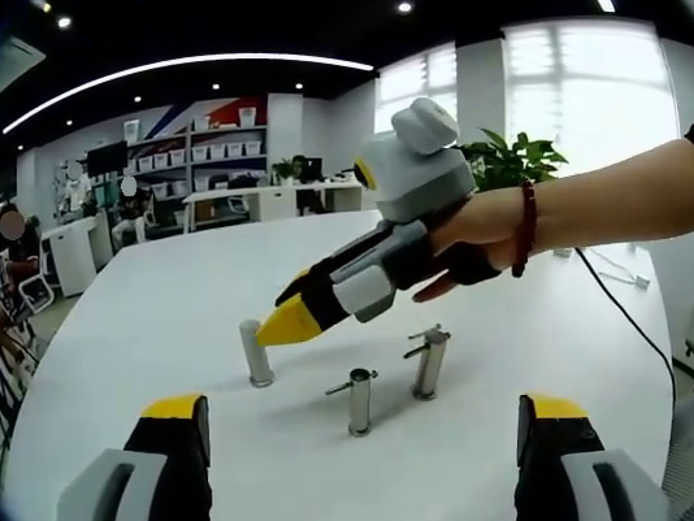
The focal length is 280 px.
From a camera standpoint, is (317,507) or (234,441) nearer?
(317,507)

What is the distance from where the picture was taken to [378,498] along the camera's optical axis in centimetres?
12.9

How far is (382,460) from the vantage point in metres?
0.160

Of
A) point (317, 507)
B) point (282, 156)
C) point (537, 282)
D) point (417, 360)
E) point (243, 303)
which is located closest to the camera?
point (317, 507)

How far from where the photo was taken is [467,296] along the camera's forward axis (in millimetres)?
412

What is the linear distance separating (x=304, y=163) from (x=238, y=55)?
1.997 metres

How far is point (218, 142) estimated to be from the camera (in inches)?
173.45

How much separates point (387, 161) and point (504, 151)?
0.754 metres

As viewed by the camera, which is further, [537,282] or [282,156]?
[282,156]

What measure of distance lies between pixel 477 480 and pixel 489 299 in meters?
0.317

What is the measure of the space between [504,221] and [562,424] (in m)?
0.129

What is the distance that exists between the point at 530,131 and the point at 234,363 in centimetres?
284.1

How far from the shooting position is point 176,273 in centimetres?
50.9

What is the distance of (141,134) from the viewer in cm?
377.6

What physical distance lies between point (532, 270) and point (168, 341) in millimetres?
703

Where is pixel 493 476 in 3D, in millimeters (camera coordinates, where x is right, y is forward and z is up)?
(105, 132, -155)

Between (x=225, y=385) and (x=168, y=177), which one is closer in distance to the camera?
(x=225, y=385)

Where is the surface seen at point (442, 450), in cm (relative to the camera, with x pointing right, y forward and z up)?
(7.2, 16.4, -14.4)

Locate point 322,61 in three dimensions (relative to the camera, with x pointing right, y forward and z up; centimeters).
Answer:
(-38.6, 332.4, 298.3)

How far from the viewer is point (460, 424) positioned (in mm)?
186

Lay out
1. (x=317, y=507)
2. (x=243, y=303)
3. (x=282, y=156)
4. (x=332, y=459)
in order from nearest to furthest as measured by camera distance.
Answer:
(x=317, y=507), (x=332, y=459), (x=243, y=303), (x=282, y=156)

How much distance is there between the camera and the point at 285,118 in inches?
194.27

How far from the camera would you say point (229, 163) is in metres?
4.591
